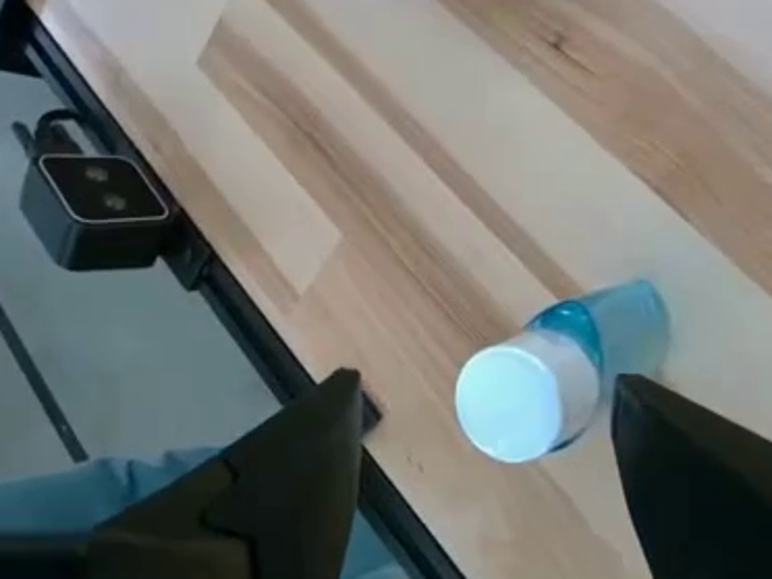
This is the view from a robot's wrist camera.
How far away from the viewer does the small blue bottle sit in centimetres? -> It's 12.4 centimeters away.
How far is the small blue bottle displaced sideways from the gripper fingers in centimetres? -> For the small blue bottle: 1.0 centimeters right.
